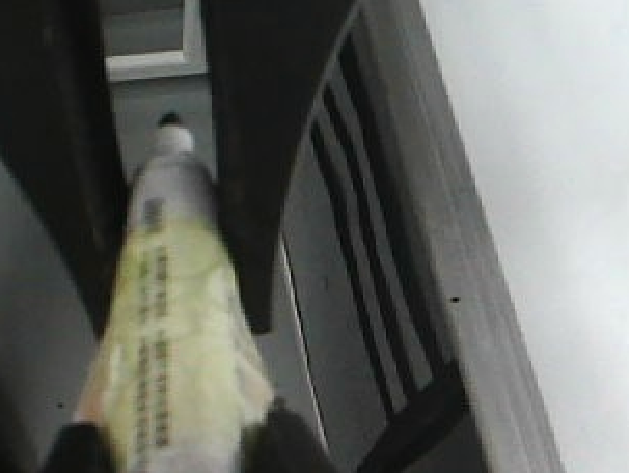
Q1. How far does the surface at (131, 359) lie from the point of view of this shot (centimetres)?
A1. ~11.7 centimetres

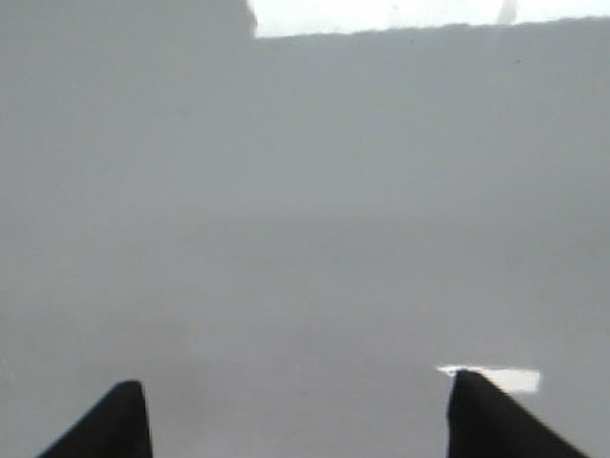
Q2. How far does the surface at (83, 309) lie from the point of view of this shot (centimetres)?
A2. ~31.2 centimetres

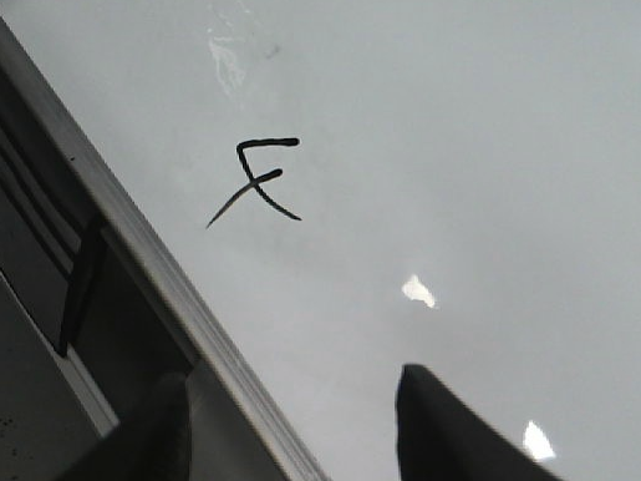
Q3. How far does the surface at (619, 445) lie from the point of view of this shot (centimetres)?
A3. ~29.3 centimetres

